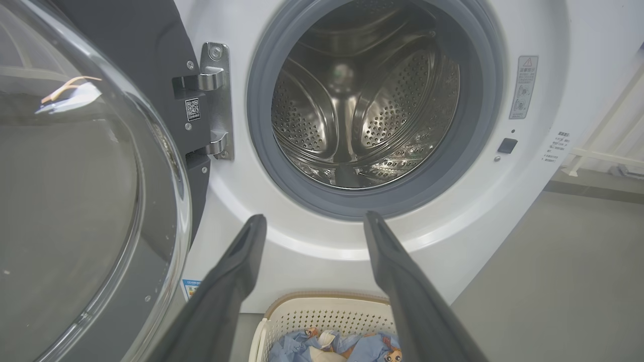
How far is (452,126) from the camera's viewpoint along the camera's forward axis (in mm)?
368

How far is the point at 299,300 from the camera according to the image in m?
0.462

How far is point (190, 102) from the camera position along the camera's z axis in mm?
235

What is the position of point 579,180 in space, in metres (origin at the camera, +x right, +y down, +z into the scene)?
(1.328, 0.038, 1.226)

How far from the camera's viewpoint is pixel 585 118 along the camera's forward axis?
31.4 centimetres

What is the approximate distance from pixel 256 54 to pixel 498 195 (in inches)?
15.66

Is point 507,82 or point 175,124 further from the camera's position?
point 507,82

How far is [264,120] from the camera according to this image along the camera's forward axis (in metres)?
0.297

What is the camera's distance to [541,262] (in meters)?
0.795

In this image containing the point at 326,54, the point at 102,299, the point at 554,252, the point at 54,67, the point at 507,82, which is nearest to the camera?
the point at 54,67

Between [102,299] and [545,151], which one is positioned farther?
[545,151]

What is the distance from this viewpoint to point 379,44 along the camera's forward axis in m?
0.547

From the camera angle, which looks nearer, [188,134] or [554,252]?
[188,134]

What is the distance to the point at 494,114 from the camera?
0.322m

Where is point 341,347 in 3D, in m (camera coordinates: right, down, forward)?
(0.041, 0.333, 0.471)

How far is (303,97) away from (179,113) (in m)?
0.411

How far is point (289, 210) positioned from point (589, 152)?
1.608 meters

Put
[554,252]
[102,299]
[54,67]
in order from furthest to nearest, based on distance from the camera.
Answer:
[554,252] > [102,299] > [54,67]

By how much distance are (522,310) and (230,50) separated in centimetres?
87.6

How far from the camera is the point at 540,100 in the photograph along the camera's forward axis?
0.312 metres

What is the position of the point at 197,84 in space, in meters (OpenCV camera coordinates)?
(-0.121, -0.088, 0.246)

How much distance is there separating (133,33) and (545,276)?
1083mm
